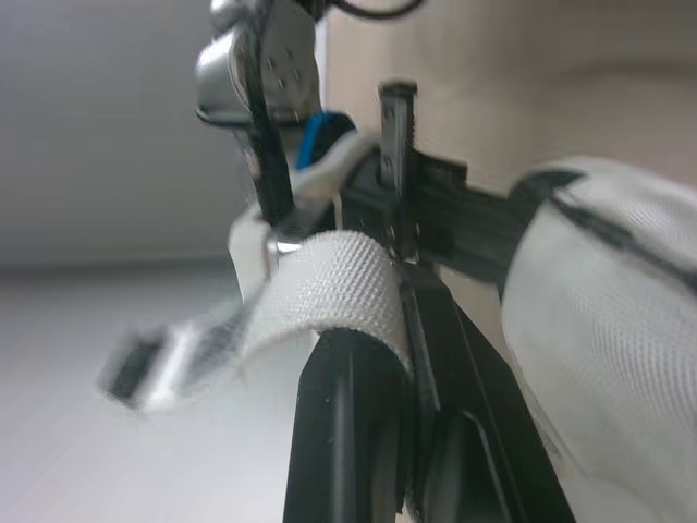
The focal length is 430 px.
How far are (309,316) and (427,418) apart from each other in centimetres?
2.2

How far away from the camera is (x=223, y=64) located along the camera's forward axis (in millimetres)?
223

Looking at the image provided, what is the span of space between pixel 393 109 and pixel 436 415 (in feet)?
0.400

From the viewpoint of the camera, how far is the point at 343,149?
188mm

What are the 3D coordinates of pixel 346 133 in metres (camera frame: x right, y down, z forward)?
(-0.002, -0.064, 0.218)

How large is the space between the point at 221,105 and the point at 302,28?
63mm

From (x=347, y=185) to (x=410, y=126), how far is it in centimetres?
3.7

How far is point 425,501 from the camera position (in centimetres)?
6.1

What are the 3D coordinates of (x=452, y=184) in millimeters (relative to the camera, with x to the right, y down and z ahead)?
(42, -31, 177)

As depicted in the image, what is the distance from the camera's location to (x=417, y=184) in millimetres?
178

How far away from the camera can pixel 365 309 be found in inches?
2.57

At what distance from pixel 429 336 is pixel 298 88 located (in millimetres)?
214

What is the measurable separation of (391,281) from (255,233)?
3.57 inches

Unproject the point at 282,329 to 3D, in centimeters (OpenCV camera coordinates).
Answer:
(-1.1, 1.1, 6.7)

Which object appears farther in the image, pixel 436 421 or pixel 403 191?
pixel 403 191

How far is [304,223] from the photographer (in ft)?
0.521

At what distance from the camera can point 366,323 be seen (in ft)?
0.209

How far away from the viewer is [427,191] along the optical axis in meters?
0.177

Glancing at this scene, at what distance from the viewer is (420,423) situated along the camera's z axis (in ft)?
0.195

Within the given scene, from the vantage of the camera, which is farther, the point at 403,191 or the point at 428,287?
the point at 403,191
